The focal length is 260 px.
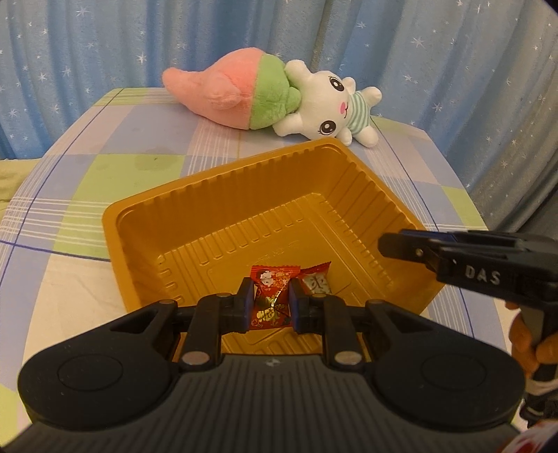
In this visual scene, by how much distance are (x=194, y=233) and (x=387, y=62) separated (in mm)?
594

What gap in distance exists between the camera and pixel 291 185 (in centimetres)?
30.2

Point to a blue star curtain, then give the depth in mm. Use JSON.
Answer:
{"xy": [279, 42], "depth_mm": 440}

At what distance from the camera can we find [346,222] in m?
0.310

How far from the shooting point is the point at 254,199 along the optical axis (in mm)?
281

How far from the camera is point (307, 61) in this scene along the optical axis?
497 millimetres

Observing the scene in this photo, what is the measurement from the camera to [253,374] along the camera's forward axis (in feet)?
0.179

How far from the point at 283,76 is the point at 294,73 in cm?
2.0

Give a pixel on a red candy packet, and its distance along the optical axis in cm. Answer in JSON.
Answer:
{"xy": [272, 296], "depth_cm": 14.9}

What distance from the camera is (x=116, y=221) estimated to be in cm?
19.1

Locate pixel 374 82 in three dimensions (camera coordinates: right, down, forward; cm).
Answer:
(26.4, -35.7, 56.3)

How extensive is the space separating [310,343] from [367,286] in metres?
0.091

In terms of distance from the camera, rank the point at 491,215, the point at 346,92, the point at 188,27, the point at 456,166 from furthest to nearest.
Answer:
the point at 491,215, the point at 456,166, the point at 188,27, the point at 346,92

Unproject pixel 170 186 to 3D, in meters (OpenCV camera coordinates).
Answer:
(-0.092, -0.031, 0.221)

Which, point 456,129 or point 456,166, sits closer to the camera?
point 456,129

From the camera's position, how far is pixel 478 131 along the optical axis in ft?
2.007

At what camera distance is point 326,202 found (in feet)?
1.071

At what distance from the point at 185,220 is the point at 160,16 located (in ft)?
1.694

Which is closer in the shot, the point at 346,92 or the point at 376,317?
the point at 376,317

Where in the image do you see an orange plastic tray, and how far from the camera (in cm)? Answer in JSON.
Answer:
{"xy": [216, 209], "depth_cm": 25.9}
